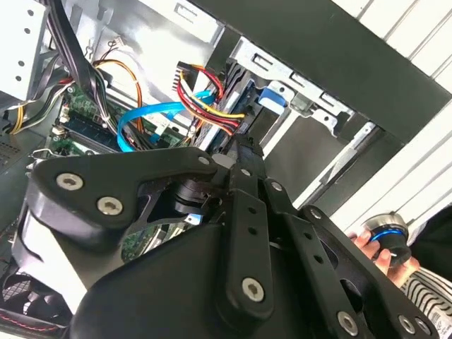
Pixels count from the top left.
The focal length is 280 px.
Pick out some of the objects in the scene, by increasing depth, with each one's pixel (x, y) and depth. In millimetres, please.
- black cable bundle: [66, 40]; 186 mm
- blue flat cable: [171, 109]; 231 mm
- black cable bundle: [42, 85]; 243 mm
- green circuit board: [78, 102]; 326 mm
- black cable bundle: [41, 113]; 329 mm
- green circuit board: [66, 147]; 357 mm

